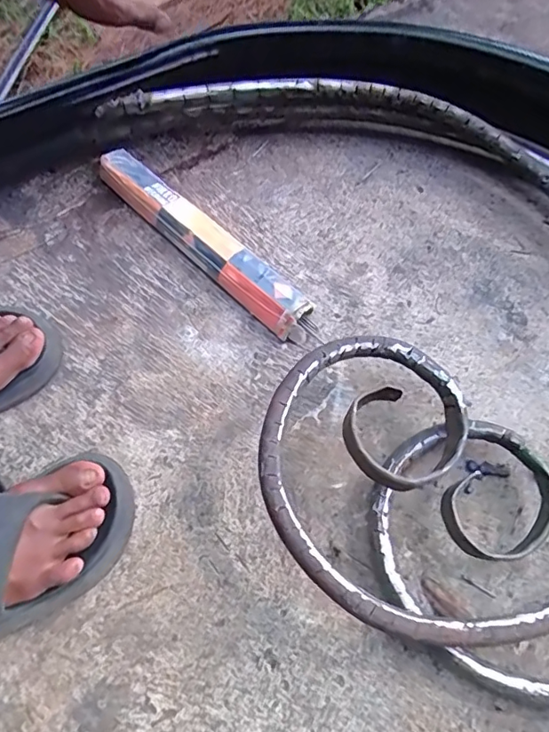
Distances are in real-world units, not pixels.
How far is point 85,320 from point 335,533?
13.30 inches

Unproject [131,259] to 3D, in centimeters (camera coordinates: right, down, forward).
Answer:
(-16.2, -12.0, 58.9)

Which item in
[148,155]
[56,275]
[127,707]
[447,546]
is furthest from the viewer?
[148,155]

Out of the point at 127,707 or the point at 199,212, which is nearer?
the point at 127,707

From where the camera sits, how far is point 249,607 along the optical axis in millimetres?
455

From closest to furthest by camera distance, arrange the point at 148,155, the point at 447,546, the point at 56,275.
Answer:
the point at 447,546 → the point at 56,275 → the point at 148,155

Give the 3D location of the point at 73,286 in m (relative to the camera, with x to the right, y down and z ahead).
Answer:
(-0.222, -0.088, 0.574)

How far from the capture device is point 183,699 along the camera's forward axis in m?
0.429

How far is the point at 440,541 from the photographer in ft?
1.571

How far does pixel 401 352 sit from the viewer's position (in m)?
0.480

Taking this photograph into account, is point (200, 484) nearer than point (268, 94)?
Yes

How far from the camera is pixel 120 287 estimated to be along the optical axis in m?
0.572

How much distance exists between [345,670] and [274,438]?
20.6 cm

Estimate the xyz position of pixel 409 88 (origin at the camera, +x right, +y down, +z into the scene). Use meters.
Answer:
(0.157, -0.324, 0.607)

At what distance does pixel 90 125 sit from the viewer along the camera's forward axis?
0.592m

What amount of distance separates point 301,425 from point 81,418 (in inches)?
8.63

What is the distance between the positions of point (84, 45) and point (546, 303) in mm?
1458

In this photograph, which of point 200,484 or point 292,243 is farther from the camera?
point 292,243

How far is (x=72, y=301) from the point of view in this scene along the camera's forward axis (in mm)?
567

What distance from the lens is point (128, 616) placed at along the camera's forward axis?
45.2 cm

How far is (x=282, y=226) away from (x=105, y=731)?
515 mm

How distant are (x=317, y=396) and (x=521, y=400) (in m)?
0.212

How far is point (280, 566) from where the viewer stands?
0.468m
